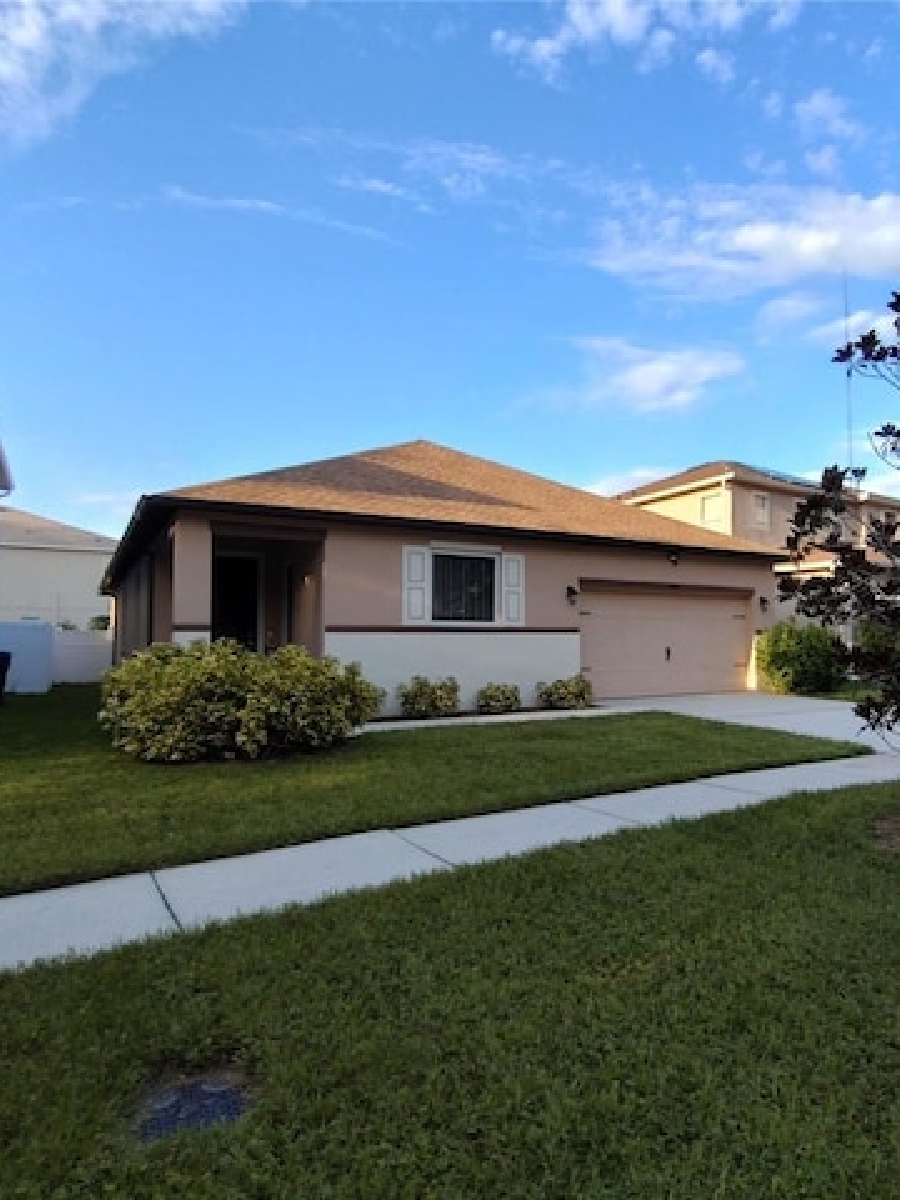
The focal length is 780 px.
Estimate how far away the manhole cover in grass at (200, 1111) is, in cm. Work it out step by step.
Edge pixels: (136, 1120), (251, 1090)
Real span ~ 36.3 cm
Span in the image = sqrt((251 - 136)**2 + (1120 - 1090)**2) = 119 px
Distance = focal length * real span / span in the image = 780 * 36.3 / 119 = 237.9 cm
